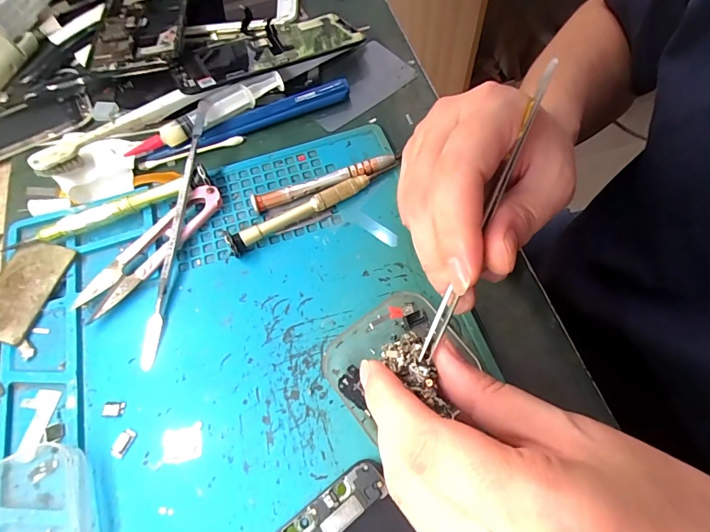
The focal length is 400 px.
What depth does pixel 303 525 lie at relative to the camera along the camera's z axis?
7.05 inches

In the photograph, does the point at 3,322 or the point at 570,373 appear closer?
the point at 570,373

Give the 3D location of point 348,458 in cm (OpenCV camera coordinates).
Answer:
(-0.3, 9.2, 19.0)

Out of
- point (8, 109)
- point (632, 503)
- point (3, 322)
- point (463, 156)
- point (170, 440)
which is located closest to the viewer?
point (632, 503)

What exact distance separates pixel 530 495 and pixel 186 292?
19.8cm

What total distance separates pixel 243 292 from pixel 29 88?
24.6 centimetres

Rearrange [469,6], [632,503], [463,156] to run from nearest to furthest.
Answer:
1. [632,503]
2. [463,156]
3. [469,6]

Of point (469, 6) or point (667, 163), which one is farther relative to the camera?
point (469, 6)

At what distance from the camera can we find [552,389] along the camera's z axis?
0.660 ft

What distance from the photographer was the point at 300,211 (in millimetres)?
244

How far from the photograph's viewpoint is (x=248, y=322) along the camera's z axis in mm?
224

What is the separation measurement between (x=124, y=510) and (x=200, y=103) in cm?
23.8

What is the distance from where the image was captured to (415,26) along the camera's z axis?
39.00 inches

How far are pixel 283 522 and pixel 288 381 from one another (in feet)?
0.20

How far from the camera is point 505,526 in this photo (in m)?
0.11

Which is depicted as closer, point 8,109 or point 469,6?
point 8,109

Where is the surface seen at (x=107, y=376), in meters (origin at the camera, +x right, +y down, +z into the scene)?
(-0.131, 0.059, 0.214)

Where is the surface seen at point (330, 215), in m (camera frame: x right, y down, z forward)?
(-0.015, -0.031, 0.251)

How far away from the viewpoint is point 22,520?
0.601 feet

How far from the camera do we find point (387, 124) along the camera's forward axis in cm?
28.5

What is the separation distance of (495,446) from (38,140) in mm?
348

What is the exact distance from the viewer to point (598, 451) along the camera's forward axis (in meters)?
0.13

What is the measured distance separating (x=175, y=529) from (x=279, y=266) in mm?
136
